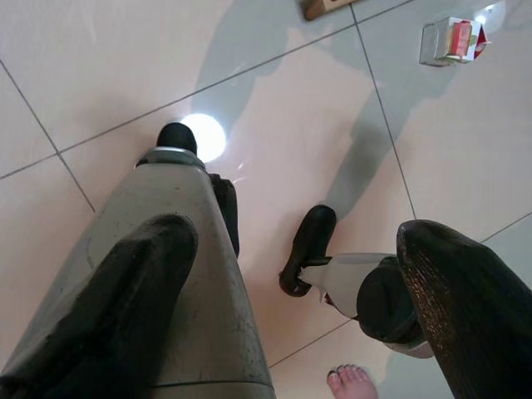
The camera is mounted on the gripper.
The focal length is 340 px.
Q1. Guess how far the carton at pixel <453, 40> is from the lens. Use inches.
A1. 24.8

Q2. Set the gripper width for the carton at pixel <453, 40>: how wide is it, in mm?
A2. 81

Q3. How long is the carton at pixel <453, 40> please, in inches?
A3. 4.7

